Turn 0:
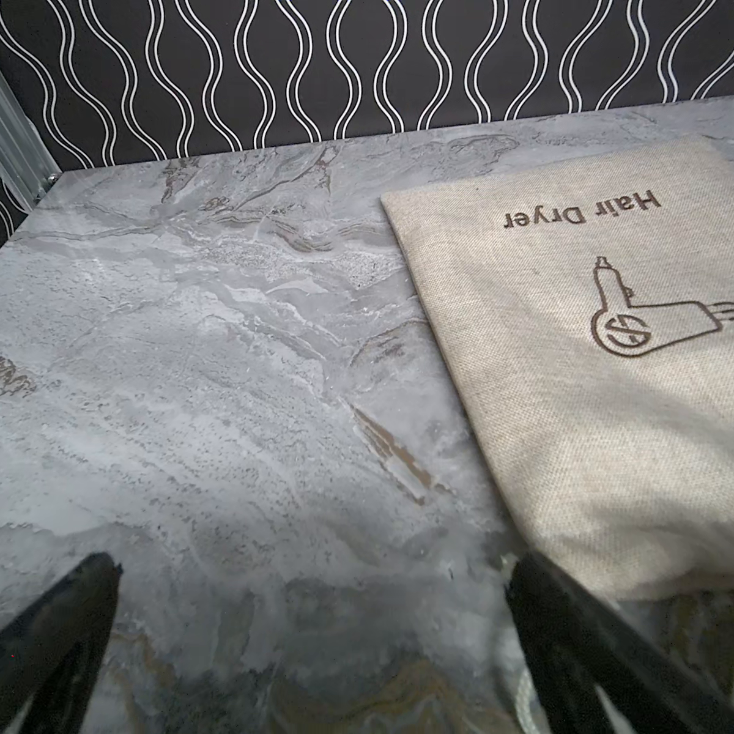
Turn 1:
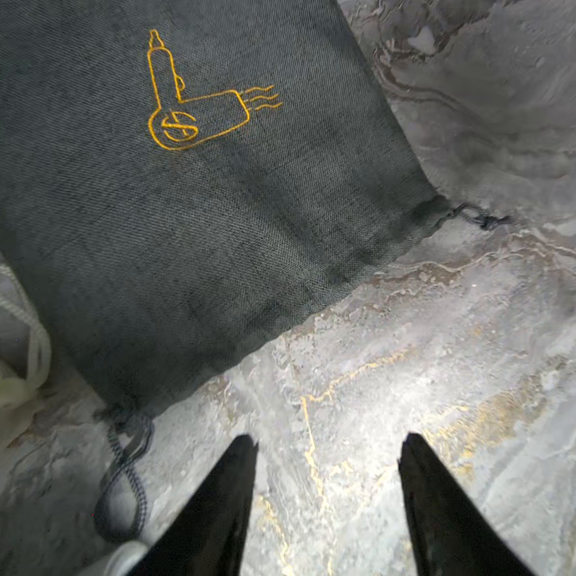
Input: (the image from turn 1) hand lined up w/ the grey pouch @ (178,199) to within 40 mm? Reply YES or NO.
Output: NO
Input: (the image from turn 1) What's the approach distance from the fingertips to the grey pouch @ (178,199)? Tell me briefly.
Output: The approach depth from the fingertips to the grey pouch @ (178,199) is about 101 mm.
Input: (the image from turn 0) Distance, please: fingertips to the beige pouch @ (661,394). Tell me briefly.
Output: The Euclidean distance from the gripper fingertips to the beige pouch @ (661,394) is 170 mm.
